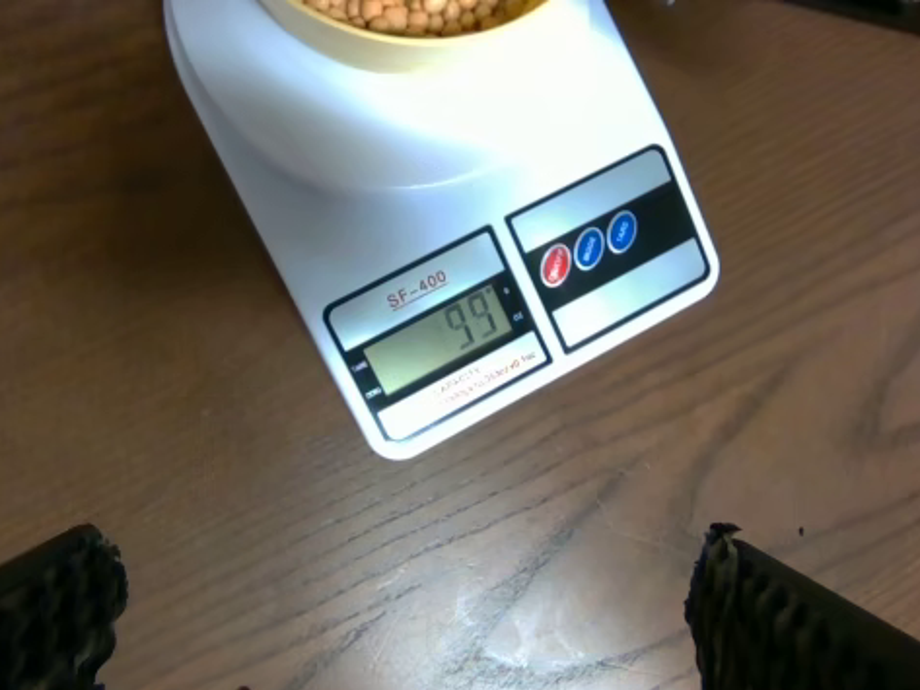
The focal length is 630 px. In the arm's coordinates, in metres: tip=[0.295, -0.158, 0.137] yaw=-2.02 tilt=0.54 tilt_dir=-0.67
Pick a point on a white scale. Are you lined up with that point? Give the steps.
White scale: at (469, 201)
Spot straight below the gripper: (360, 467)
Error right in the picture ~ 0.035 m
Error up in the picture ~ 0.096 m
Picture right, in the arm's axes = (cos(yaw), sin(yaw)) = (cos(-2.02), sin(-2.02)) = (-0.434, -0.901)
Picture up, in the arm's axes = (-sin(yaw), cos(yaw)) = (0.901, -0.434)
Move = error right * picture right + error up * picture up = 0.035 * (-0.434, -0.901) + 0.096 * (0.901, -0.434) = (0.071, -0.073) m
Target = tip + move = (0.295, -0.158) + (0.071, -0.073) = (0.366, -0.231) m
Length of the move = sqrt(0.071**2 + (-0.073)**2) = 0.102 m
Lined up (within 0.02 m)? 0.102 >= 0.02, so no
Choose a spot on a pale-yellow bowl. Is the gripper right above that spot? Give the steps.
Pale-yellow bowl: at (378, 51)
Spot straight below the gripper: (360, 467)
Error right in the picture ~ -0.002 m
Error up in the picture ~ 0.119 m
Picture right, in the arm's axes = (cos(yaw), sin(yaw)) = (cos(-2.02), sin(-2.02)) = (-0.434, -0.901)
Picture up, in the arm's axes = (-sin(yaw), cos(yaw)) = (0.901, -0.434)
Move = error right * picture right + error up * picture up = -0.002 * (-0.434, -0.901) + 0.119 * (0.901, -0.434) = (0.108, -0.050) m
Target = tip + move = (0.295, -0.158) + (0.108, -0.050) = (0.403, -0.208) m
Length of the move = sqrt(0.108**2 + (-0.050)**2) = 0.119 m
Lined up (within 0.02 m)? 0.119 >= 0.02, so no
